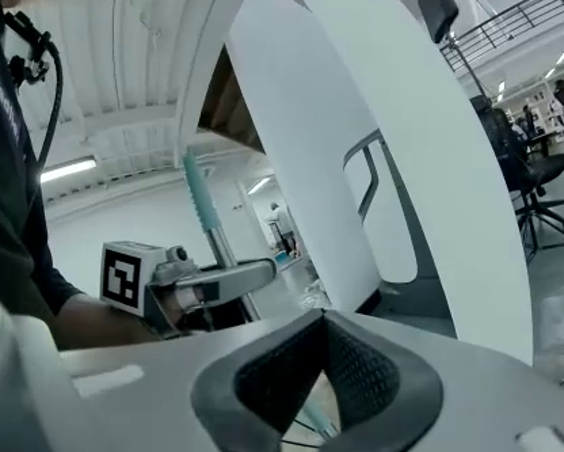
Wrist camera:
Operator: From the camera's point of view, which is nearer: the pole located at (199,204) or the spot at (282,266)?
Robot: pole located at (199,204)
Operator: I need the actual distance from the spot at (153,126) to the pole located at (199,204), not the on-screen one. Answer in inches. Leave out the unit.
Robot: 113.1
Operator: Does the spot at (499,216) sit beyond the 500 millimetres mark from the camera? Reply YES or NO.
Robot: NO.
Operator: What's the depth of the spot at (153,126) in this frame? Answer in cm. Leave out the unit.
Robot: 233.3
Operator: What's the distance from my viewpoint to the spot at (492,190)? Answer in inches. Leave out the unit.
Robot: 10.3
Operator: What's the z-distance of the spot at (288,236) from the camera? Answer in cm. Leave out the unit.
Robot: 528.5
